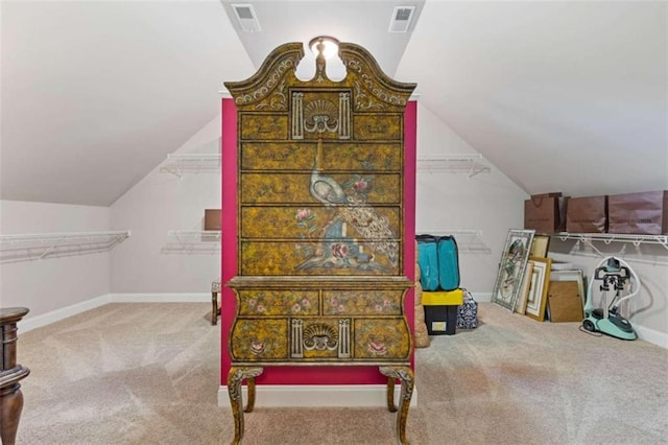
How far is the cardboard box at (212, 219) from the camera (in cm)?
450.0
